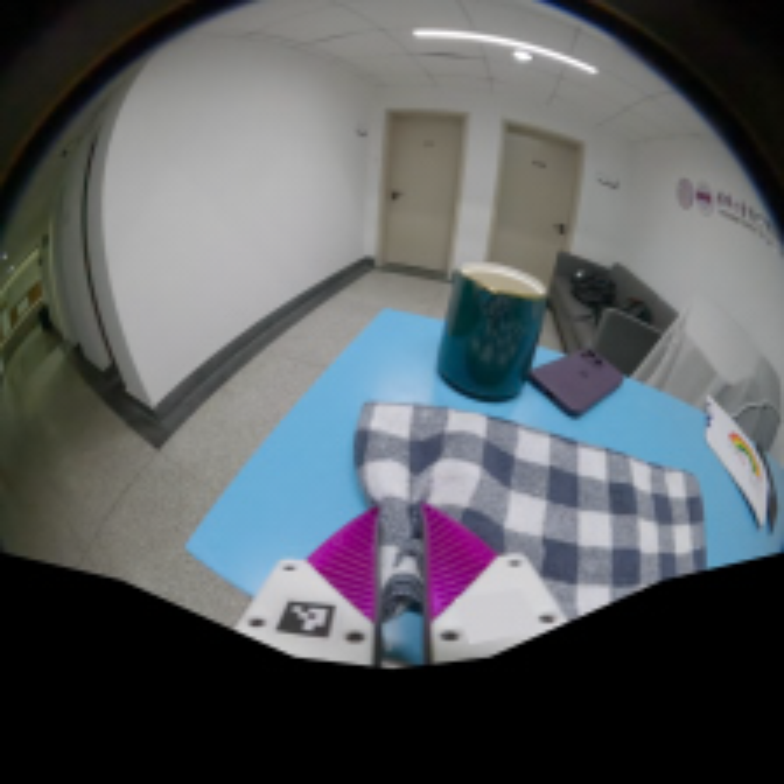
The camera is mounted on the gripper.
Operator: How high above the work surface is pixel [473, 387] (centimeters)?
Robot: 1.5 cm
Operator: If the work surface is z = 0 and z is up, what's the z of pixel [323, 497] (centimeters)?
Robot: 0.0 cm
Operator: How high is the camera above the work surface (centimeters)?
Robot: 19.8 cm
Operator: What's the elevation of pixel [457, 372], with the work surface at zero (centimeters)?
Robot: 2.4 cm
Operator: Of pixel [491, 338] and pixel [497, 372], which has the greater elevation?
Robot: pixel [491, 338]
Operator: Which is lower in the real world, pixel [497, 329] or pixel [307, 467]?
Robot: pixel [307, 467]
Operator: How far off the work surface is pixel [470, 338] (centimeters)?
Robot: 6.5 cm
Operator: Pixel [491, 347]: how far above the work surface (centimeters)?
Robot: 6.3 cm
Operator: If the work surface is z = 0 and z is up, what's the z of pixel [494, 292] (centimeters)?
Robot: 11.5 cm
